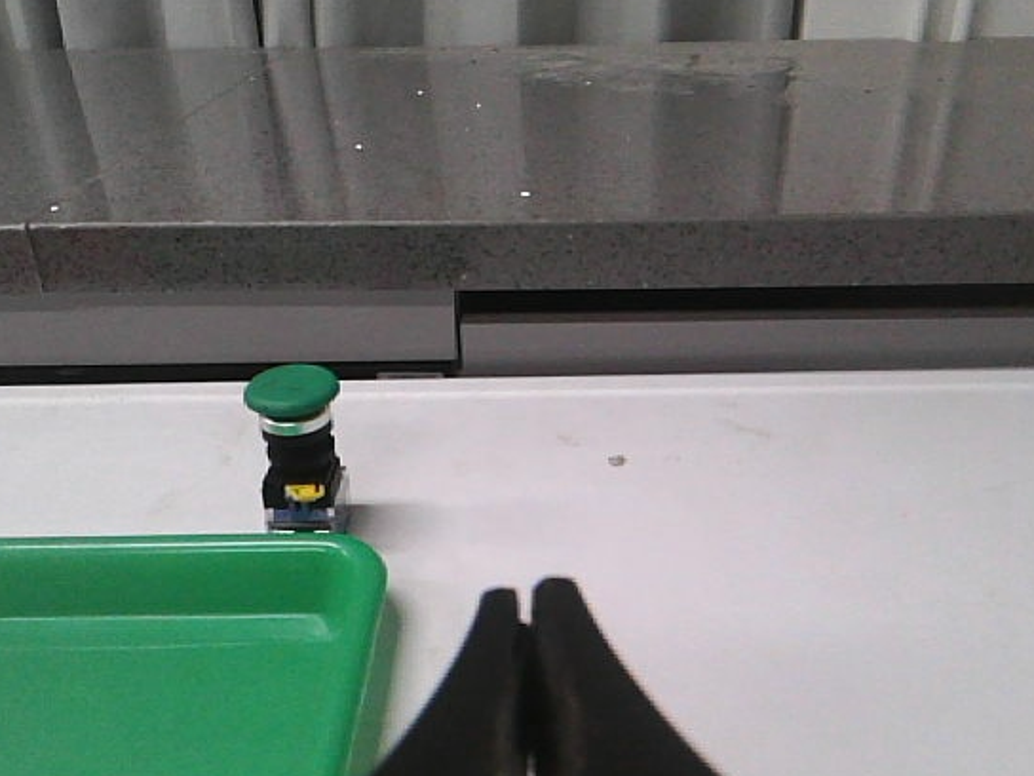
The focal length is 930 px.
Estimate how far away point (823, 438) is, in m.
0.49
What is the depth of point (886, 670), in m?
0.35
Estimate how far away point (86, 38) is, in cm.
106.7
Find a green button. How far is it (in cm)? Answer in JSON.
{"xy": [295, 390], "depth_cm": 38.5}
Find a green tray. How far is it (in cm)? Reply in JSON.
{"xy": [139, 704], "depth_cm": 33.8}
